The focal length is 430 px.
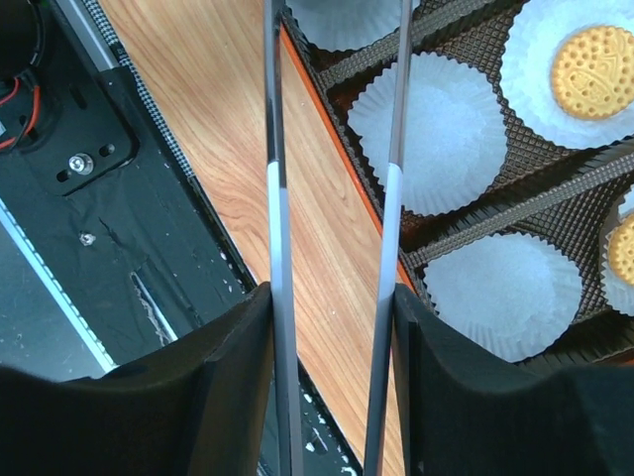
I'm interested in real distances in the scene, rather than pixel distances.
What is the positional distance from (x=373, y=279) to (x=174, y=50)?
0.189 meters

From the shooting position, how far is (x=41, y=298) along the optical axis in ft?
1.048

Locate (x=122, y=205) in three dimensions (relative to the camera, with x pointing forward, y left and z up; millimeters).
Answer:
(294, 129, 21)

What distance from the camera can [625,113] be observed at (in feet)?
0.717

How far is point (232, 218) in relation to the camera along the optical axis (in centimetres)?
28.6

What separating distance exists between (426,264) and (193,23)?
0.200 m

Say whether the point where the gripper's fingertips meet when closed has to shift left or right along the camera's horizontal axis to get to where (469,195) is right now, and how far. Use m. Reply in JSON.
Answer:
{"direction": "right", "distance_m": 0.082}

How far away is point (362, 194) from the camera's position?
215 mm

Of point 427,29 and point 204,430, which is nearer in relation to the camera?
point 204,430

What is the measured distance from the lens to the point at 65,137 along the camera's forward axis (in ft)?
0.921

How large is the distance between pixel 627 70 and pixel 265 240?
0.233m

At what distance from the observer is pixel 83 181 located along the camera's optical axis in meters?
0.286

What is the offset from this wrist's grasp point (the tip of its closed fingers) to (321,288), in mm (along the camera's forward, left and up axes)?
(141, 3, -15)

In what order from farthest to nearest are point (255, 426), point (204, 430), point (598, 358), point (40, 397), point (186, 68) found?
point (186, 68) → point (598, 358) → point (255, 426) → point (204, 430) → point (40, 397)

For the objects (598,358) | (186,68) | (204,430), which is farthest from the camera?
(186,68)

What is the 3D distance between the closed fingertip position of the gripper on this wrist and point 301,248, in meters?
0.137

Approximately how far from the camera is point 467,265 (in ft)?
0.857

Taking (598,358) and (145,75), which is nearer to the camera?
(598,358)

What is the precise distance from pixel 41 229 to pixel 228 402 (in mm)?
281

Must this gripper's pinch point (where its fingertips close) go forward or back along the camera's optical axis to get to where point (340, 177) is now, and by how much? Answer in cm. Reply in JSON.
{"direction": "forward", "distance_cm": 12.0}

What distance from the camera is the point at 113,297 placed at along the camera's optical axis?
31.1 cm

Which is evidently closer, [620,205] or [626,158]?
[626,158]

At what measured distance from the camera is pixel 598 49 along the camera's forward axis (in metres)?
0.215

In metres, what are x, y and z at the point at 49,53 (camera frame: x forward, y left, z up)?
(0.269, 0.162, 0.112)

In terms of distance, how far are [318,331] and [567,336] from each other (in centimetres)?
16.1

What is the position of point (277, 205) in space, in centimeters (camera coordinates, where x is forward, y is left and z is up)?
(13.7, 1.2, 1.0)

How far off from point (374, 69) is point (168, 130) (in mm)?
146
